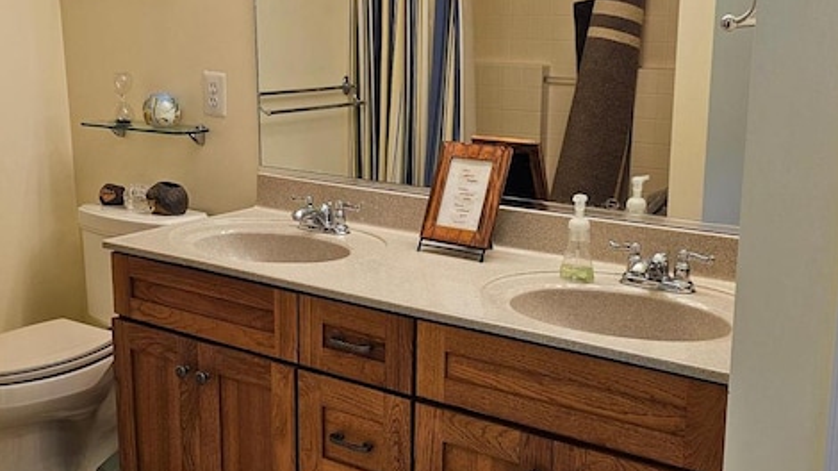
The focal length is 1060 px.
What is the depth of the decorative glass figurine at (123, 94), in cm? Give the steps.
Edges: (122, 72), (123, 122)
Actual size ≈ 15.0 cm
Size in the image = √((123 − 122)² + (122 − 72)²) = 50 px
Depth = focal length × actual size ÷ size in the image = 1060 × 15.0 ÷ 50 = 318.0 cm
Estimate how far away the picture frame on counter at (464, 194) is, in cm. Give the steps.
Edges: (479, 141), (454, 252)
Actual size ≈ 26.0 cm
Size in the image = √((479 − 454)² + (252 − 141)²) = 114 px
Depth = focal length × actual size ÷ size in the image = 1060 × 26.0 ÷ 114 = 241.8 cm
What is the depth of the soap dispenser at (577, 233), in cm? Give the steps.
Edges: (578, 193), (577, 283)
Actual size ≈ 18.5 cm
Size in the image = √((578 − 577)² + (283 − 193)²) = 90 px
Depth = focal length × actual size ÷ size in the image = 1060 × 18.5 ÷ 90 = 217.9 cm
